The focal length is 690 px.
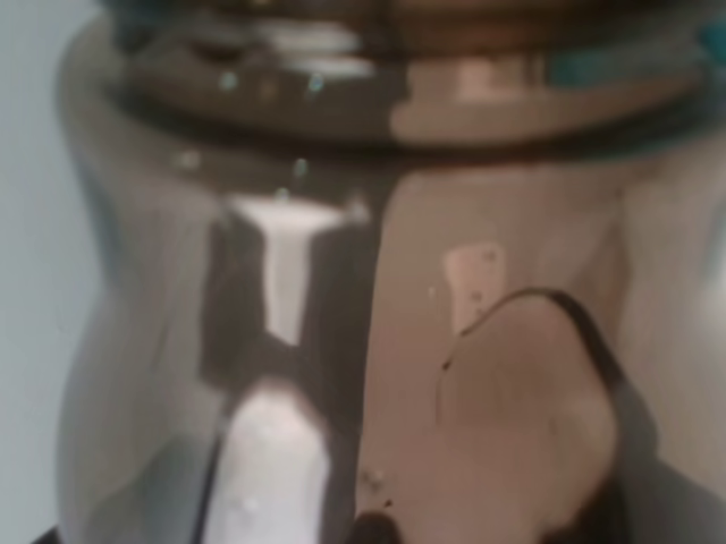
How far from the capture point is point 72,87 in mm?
329

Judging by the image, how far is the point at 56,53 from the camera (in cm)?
32.8

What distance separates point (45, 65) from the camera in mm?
325

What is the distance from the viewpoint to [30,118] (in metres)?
0.322

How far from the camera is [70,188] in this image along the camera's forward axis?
1.071ft

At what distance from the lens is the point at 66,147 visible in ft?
1.071

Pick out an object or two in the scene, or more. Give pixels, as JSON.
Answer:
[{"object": "smoky brown bottle", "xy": [342, 283]}]

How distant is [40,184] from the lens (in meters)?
0.323
